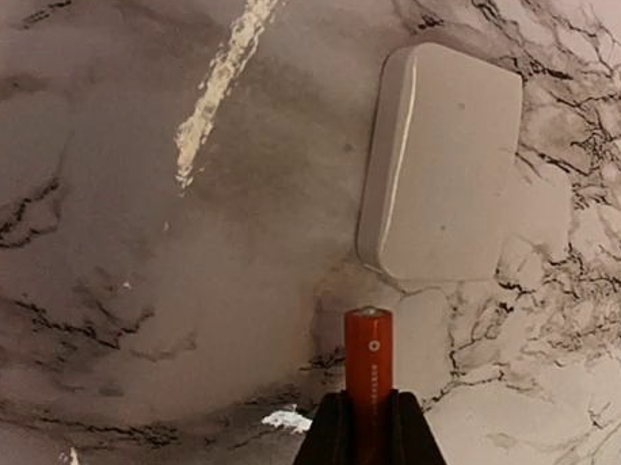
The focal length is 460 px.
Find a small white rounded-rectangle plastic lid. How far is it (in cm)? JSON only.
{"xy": [445, 137], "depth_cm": 10.3}
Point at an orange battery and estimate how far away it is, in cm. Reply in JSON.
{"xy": [366, 324], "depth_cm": 8.5}
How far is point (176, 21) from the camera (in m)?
0.08
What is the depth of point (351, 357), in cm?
8.6
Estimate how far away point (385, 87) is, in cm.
10.3
